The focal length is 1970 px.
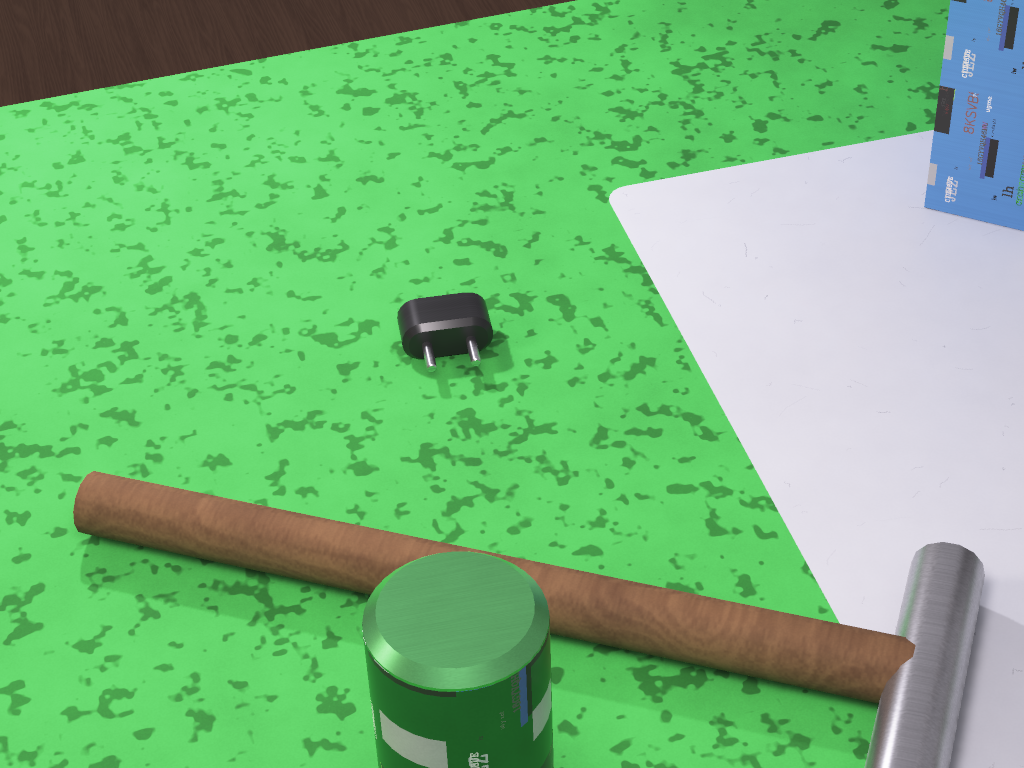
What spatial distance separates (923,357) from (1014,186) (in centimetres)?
10.9

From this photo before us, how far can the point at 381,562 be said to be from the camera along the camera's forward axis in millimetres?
724

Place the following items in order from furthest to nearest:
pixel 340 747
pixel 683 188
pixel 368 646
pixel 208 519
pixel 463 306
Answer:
pixel 683 188 → pixel 463 306 → pixel 208 519 → pixel 340 747 → pixel 368 646

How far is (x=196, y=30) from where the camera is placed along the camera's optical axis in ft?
8.244

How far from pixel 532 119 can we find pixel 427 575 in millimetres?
471

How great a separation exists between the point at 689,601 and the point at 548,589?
0.051m

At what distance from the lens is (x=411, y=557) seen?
2.371 feet

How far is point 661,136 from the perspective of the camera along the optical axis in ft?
3.209

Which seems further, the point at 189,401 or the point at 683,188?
the point at 683,188

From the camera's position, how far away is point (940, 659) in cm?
67.6

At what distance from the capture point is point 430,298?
85.0 centimetres

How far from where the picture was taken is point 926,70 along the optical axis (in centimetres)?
101.8

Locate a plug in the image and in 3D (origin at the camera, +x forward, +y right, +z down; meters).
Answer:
(445, 327), at (0.838, -0.028, -0.024)

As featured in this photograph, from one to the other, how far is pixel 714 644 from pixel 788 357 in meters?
0.188

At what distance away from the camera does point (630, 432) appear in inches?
31.87

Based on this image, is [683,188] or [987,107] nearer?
[987,107]

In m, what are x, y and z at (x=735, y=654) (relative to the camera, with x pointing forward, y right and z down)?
(0.691, 0.079, 0.095)

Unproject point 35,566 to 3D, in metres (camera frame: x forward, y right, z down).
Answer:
(0.761, -0.184, 0.071)
